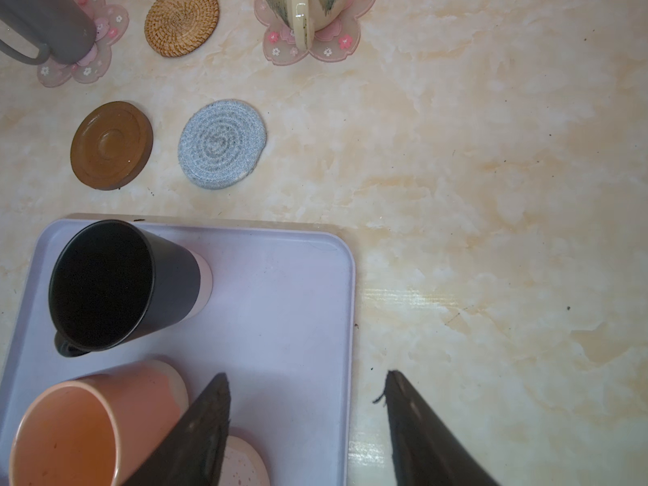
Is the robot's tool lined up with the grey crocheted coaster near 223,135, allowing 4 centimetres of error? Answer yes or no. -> No.
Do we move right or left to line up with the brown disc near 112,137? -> Left.
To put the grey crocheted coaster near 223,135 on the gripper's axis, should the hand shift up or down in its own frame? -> Up.
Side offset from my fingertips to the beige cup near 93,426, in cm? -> Left: 19.1 centimetres.
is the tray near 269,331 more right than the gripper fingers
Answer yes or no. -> No.
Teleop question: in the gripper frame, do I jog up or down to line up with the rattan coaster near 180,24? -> Up.
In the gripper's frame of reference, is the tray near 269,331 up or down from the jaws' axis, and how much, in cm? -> Down: 11.8 centimetres.
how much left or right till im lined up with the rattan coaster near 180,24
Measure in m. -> Left: 0.165 metres.
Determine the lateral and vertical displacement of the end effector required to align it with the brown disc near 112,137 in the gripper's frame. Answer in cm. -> Left: 24.4 centimetres, up: 3.2 centimetres.
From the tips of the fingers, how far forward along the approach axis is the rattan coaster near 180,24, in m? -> 0.385 metres.
